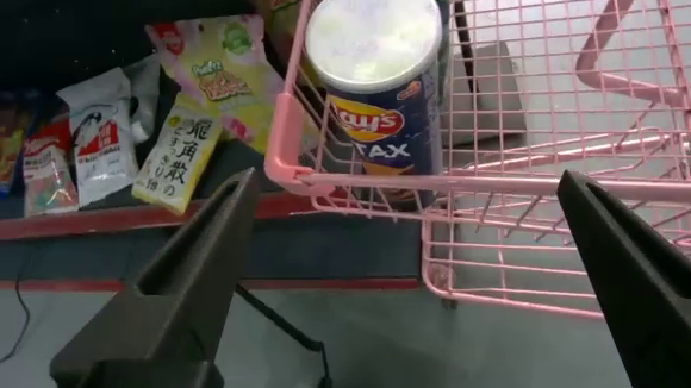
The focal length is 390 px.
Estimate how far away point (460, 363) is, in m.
0.854
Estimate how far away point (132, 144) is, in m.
0.661
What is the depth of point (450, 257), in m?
0.826
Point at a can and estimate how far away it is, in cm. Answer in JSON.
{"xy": [374, 26], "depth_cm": 19.7}
